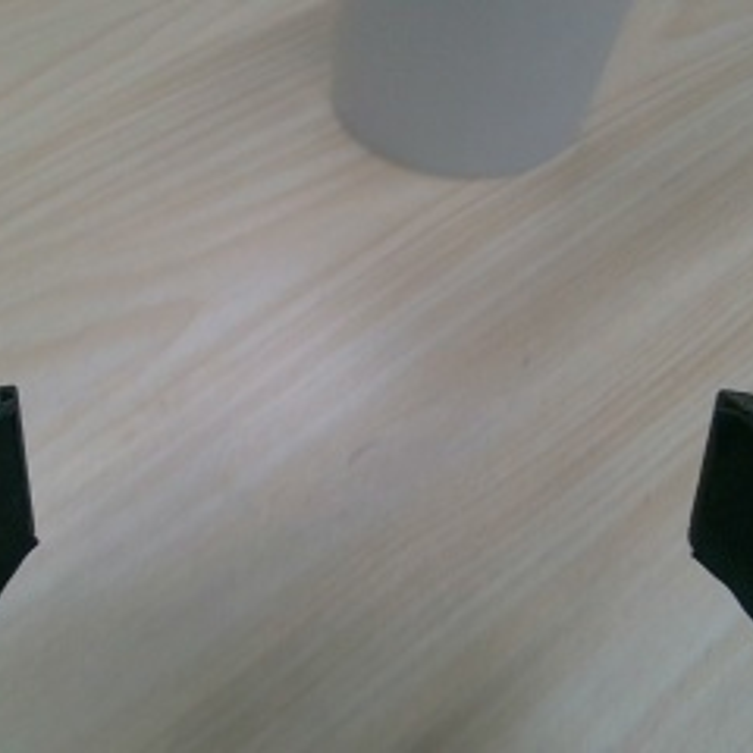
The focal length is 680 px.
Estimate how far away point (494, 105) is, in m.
0.18
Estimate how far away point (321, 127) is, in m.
0.22
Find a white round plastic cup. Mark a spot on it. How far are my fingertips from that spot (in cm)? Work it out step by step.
Where the fingertips would meet: pixel (356, 422), depth: about 11.4 cm
White round plastic cup: pixel (465, 73), depth: about 17.9 cm
Forward = object depth - fingertip depth = 17.9 - 11.4 = 6.5 cm
Right of the fingertips: about 3.5 cm
Down from the fingertips: about -8.7 cm
Straight-line distance = sqrt(forward^2 + right^2 + down^2) = sqrt(6.5^2 + 3.5^2 + (-8.7)^2) = 11.4 cm
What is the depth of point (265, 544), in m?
0.15
